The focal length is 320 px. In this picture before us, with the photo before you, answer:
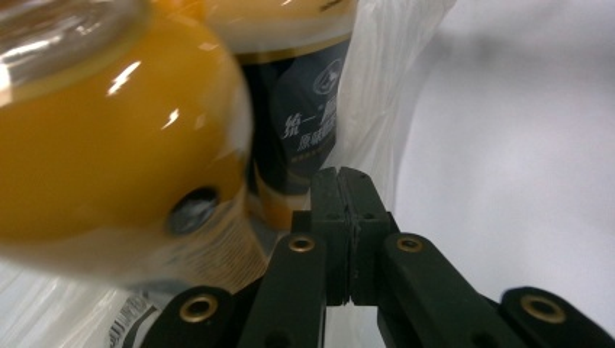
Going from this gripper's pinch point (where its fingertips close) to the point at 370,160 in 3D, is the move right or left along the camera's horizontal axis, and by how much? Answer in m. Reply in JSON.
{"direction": "right", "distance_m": 0.032}

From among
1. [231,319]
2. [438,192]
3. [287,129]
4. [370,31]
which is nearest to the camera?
[231,319]

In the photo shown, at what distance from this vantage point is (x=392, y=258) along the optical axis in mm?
66

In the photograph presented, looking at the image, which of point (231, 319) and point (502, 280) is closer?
point (231, 319)

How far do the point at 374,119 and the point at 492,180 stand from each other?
0.087 m

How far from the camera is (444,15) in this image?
0.300 metres

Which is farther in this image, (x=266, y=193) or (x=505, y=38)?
(x=505, y=38)

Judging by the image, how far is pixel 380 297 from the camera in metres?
0.074

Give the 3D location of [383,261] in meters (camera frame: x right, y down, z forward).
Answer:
(0.017, 0.019, 0.070)

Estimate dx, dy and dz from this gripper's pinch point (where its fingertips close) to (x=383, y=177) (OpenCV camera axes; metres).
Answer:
(0.039, -0.005, 0.086)

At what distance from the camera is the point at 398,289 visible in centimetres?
6.2

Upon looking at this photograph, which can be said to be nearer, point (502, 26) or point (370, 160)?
point (370, 160)

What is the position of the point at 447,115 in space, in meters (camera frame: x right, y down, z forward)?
(0.101, -0.043, 0.228)

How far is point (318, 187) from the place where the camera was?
0.098 meters

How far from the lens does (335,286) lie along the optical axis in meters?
0.078

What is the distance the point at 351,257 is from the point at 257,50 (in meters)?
0.063

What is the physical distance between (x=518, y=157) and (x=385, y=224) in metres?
0.174

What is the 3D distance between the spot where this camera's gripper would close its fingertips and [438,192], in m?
0.105

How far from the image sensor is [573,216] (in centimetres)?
17.9

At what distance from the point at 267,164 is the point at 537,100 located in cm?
21.9

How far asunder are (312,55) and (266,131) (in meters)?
0.033

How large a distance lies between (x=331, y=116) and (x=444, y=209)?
0.333 ft

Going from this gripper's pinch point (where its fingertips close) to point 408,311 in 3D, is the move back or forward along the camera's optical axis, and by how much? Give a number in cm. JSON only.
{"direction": "back", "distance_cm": 5.6}

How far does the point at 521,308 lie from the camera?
0.055 m

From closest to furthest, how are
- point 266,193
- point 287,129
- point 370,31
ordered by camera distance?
point 287,129 → point 266,193 → point 370,31

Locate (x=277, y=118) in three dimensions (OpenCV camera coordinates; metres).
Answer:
(-0.011, -0.020, 0.111)

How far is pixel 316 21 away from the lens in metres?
0.088
